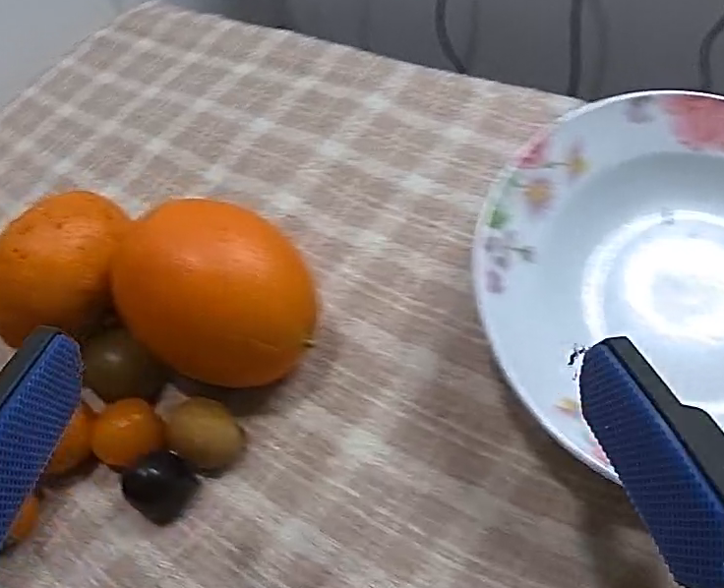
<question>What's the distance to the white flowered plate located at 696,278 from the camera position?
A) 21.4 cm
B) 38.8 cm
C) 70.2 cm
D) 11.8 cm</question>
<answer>A) 21.4 cm</answer>
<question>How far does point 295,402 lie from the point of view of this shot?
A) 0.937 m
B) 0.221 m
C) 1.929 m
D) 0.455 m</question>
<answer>B) 0.221 m</answer>
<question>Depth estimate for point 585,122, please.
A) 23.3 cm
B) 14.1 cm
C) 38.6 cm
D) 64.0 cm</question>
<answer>A) 23.3 cm</answer>
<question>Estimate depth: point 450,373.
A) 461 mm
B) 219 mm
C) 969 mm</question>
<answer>B) 219 mm</answer>
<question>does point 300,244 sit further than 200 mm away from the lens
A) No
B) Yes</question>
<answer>B) Yes</answer>
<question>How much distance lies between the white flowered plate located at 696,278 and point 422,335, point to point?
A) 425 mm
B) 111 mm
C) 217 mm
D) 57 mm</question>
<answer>B) 111 mm</answer>
